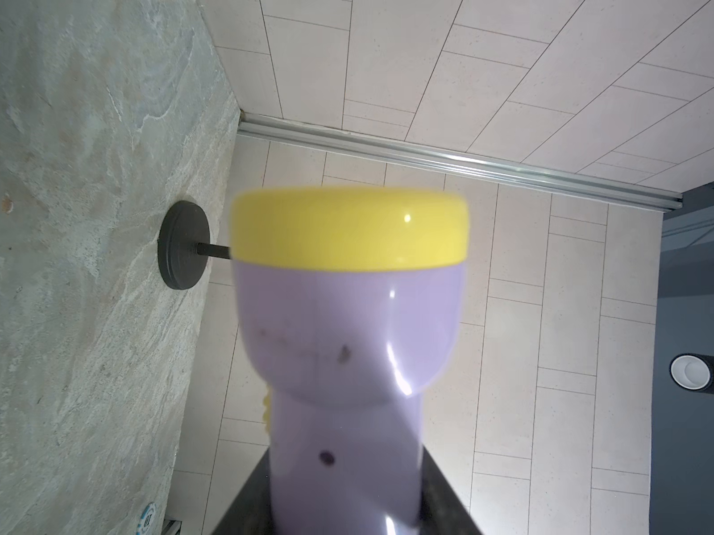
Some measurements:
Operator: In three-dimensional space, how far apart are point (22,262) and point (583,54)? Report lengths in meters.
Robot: My estimate is 0.621 meters.
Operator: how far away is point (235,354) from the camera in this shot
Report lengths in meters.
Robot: 0.560 meters from the camera.
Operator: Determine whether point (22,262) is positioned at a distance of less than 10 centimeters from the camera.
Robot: no
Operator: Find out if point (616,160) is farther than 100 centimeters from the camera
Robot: no
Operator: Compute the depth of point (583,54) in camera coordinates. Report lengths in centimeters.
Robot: That's 41.4 centimeters.
